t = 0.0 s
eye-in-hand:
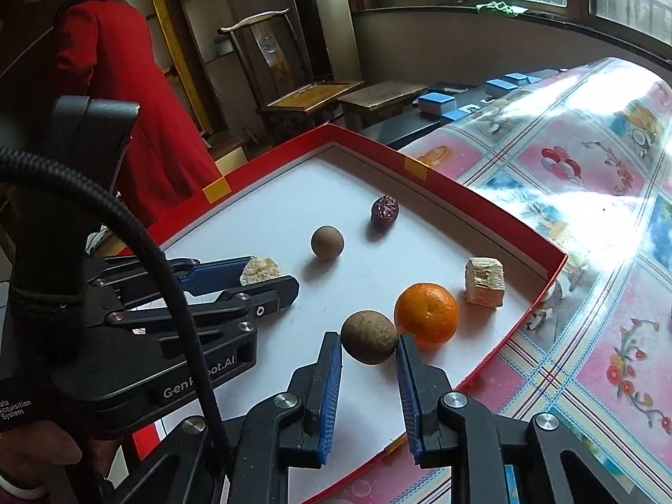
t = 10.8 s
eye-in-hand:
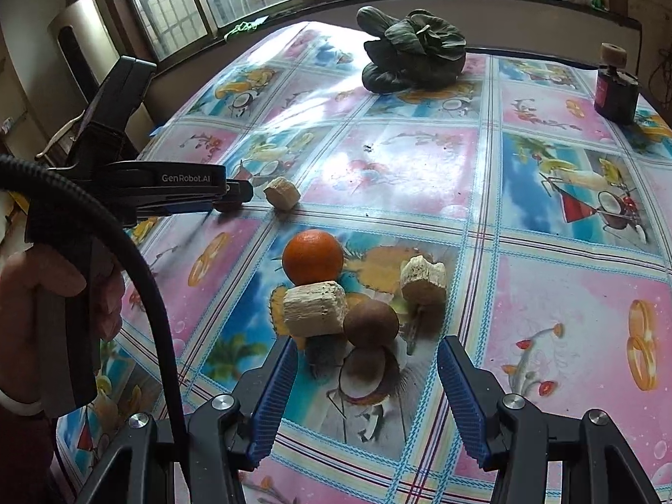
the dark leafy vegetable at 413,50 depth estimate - 0.305 metres
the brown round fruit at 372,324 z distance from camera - 0.138 metres
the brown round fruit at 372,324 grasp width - 0.026 metres
